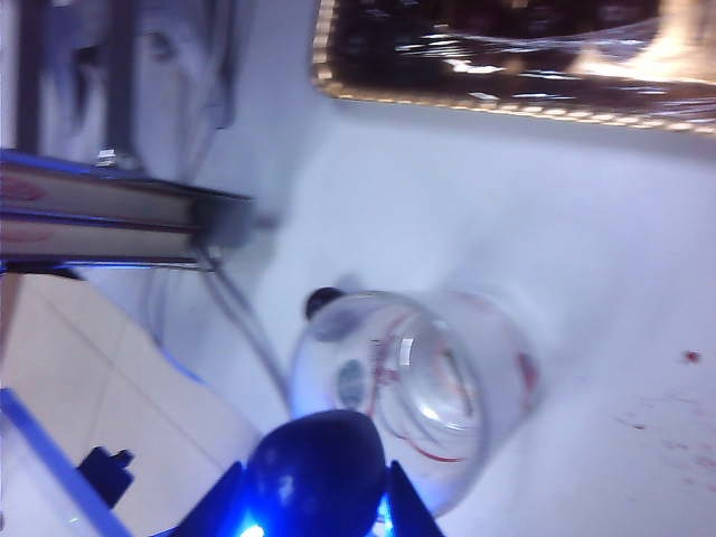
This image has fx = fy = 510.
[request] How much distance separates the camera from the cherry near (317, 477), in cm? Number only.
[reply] 9.6
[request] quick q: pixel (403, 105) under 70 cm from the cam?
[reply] yes
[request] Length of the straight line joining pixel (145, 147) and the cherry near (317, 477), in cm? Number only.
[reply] 35.5
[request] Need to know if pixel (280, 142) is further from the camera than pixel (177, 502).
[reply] no
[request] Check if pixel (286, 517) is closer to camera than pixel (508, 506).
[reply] yes
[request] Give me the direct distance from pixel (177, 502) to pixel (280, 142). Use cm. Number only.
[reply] 165.6
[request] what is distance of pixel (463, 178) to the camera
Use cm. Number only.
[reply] 25.8
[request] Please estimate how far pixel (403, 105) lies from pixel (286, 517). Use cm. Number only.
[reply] 22.8
